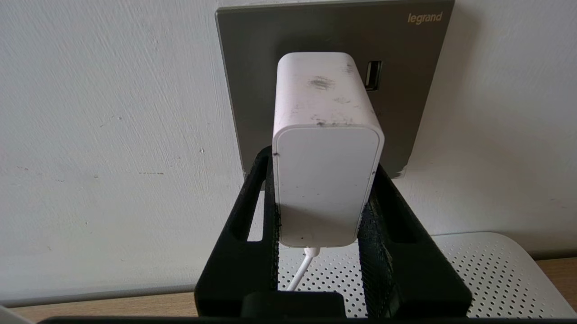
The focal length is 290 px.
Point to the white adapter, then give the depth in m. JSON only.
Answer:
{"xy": [327, 148], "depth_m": 0.083}

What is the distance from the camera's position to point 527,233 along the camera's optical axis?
21.7cm

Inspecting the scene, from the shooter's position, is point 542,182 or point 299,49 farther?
point 542,182

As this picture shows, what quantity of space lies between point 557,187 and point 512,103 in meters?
0.09

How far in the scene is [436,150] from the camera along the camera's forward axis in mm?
163

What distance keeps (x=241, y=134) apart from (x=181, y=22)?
5.3cm

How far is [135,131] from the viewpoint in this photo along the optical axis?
151 millimetres

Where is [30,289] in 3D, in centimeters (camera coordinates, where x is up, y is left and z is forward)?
(-10.4, 21.6, 24.5)

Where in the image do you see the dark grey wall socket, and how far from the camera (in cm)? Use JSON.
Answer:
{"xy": [405, 45], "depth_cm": 11.8}

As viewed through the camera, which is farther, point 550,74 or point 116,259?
point 116,259

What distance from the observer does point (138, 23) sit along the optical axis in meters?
0.12

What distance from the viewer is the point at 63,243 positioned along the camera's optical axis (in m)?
0.21

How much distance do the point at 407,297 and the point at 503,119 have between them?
134 millimetres

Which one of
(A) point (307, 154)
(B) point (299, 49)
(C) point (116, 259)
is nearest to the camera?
(A) point (307, 154)

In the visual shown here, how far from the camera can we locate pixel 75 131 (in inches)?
5.90

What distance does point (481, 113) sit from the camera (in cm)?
15.0

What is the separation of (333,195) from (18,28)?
142mm

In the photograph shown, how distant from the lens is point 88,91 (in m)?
0.14

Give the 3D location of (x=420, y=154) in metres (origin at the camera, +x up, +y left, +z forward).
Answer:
(0.007, -0.074, 0.164)
